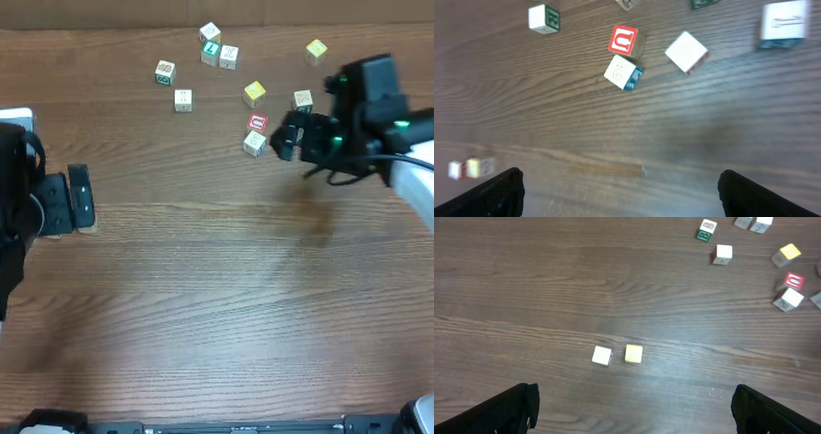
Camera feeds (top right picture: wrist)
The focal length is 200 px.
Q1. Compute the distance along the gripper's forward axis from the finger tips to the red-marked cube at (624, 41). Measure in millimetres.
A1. 157

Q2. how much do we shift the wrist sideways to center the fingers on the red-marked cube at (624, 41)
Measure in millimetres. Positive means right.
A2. -3

